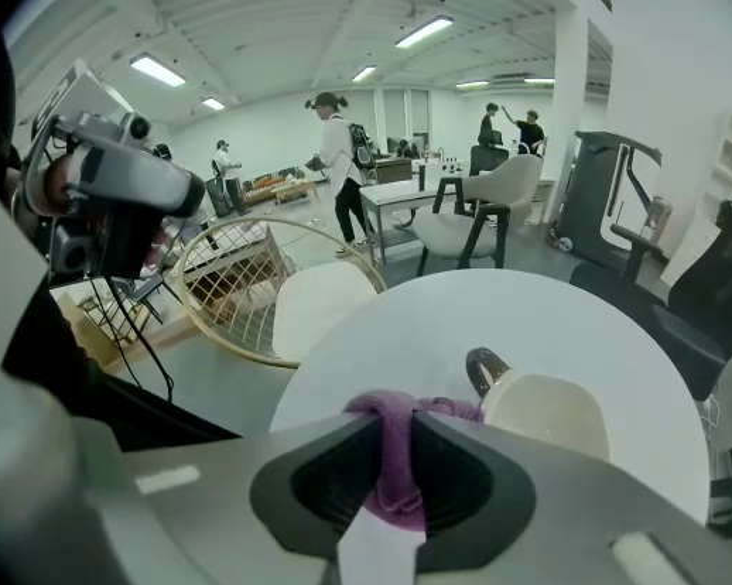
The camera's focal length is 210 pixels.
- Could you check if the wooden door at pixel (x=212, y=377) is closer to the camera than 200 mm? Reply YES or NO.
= No wooden door in this image.
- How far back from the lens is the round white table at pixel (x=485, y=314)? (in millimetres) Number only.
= 254
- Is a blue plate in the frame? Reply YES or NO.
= NO.
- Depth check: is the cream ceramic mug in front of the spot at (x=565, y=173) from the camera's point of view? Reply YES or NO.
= YES.
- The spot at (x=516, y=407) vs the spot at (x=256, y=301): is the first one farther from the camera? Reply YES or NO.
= NO.
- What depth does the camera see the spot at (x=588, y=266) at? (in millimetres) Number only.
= 589
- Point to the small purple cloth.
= (x=402, y=441)
